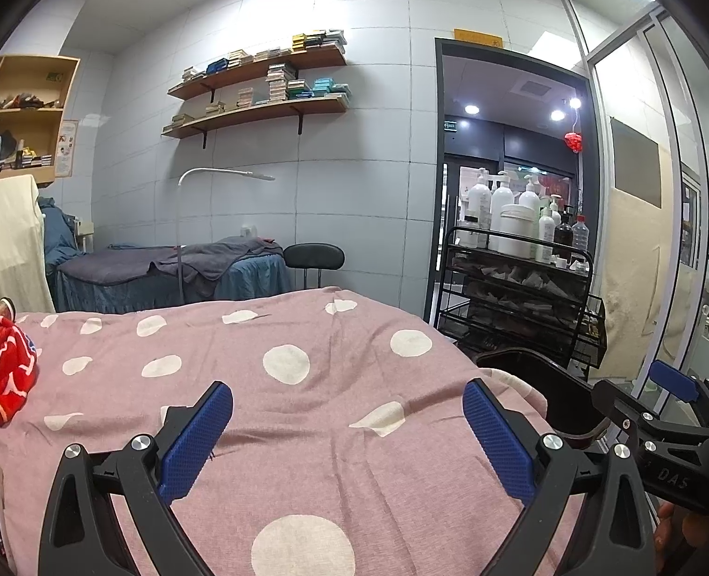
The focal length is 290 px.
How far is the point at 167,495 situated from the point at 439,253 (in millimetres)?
1490

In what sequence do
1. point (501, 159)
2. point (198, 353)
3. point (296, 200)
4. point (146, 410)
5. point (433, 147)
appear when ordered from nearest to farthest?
point (146, 410)
point (198, 353)
point (433, 147)
point (296, 200)
point (501, 159)

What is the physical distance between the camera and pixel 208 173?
5.106ft

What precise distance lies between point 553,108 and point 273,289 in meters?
3.952

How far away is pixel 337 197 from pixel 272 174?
414 mm

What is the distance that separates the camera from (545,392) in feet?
1.613

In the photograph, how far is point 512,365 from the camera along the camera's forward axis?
0.562 metres

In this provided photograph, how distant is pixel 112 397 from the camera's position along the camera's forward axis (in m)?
0.259

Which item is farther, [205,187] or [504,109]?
[504,109]

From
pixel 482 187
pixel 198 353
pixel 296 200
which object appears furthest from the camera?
pixel 296 200

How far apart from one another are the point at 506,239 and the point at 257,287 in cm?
94.9

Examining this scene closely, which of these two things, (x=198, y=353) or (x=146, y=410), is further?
(x=198, y=353)

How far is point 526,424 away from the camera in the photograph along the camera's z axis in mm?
74

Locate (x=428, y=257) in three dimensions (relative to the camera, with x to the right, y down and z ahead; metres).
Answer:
(0.376, -0.158, 1.436)

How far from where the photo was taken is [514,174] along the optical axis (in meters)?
3.768

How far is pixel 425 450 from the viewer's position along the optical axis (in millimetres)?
212

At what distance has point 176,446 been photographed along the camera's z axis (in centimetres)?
6.0

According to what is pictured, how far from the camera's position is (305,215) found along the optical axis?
1508mm

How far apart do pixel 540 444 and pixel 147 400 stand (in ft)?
1.259

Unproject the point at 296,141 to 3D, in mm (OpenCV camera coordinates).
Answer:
(-314, -809, 1415)

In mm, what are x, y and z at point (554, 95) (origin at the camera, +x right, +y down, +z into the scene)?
(2353, -2304, 2177)

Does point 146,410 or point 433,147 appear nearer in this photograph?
point 146,410

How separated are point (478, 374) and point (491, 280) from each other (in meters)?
0.552
